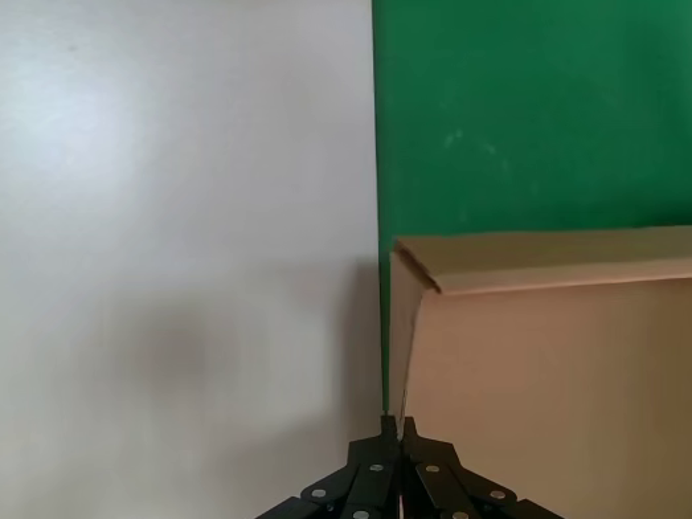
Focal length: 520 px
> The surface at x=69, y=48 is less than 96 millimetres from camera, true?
no
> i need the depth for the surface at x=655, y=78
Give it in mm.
approx. 321 millimetres
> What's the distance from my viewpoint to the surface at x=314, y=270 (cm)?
approx. 24.1 centimetres
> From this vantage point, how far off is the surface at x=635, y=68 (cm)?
approx. 31.4 centimetres
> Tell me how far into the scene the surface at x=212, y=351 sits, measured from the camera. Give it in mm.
approx. 223 millimetres
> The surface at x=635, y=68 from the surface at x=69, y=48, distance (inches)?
approx. 12.3 inches
